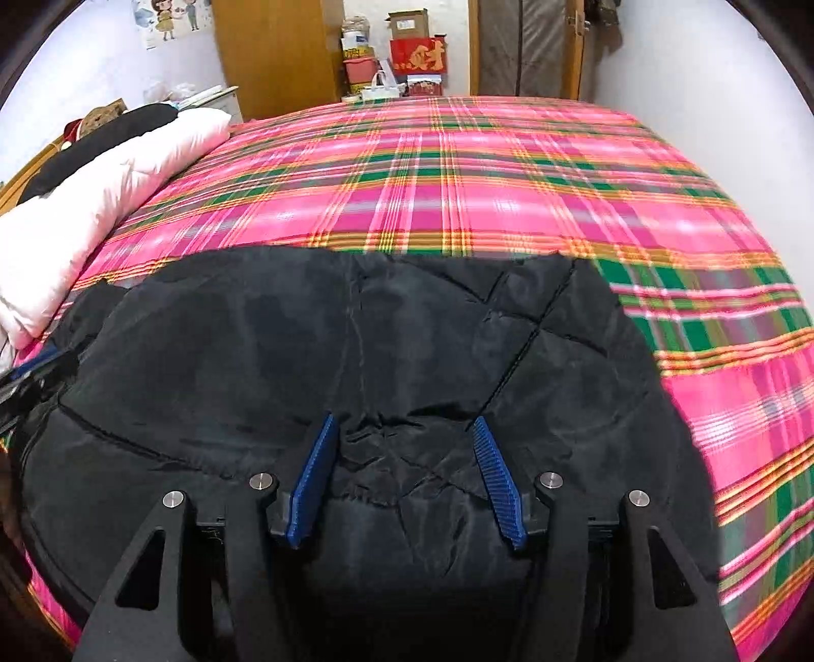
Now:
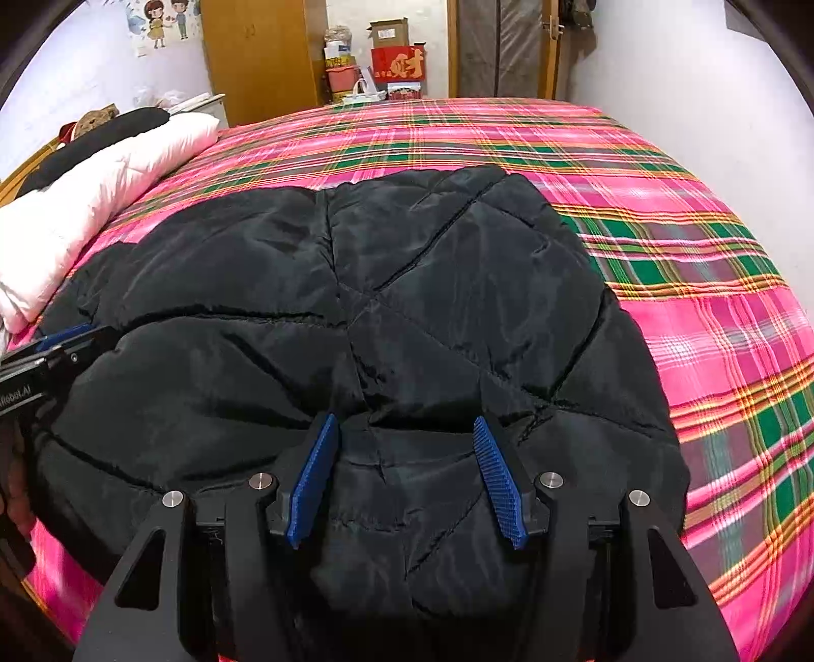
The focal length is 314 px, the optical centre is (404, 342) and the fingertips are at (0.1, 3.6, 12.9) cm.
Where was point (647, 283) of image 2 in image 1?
[698, 350]
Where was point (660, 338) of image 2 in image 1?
[703, 420]
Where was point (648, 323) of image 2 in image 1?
[695, 402]
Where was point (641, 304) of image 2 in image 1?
[691, 380]
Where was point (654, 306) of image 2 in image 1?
[702, 381]
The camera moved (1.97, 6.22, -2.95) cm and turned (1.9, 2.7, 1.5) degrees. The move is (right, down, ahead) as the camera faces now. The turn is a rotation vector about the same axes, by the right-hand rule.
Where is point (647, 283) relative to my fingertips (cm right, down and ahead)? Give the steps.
In image 1: (698, 350)
Lens distortion: too large to triangulate
Depth by eye ≈ 22.6 cm
Right of the camera ≈ 23.0 cm
Down from the camera ≈ -5.5 cm
From the fingertips = (right, down, depth) - fingertips = (23.0, -5.5, 22.6) - (0.1, 3.6, 12.9) = (22.9, -9.1, 9.7) cm
Would the fingertips close on that exact spot? no
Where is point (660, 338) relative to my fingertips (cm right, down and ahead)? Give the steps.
In image 1: (703, 420)
Lens distortion: too large to triangulate
Depth by eye ≈ 18.9 cm
Right of the camera ≈ 20.5 cm
Down from the camera ≈ -0.3 cm
From the fingertips = (right, down, depth) - fingertips = (20.5, -0.3, 18.9) - (0.1, 3.6, 12.9) = (20.4, -3.9, 6.0) cm
Would the fingertips close on that exact spot? no
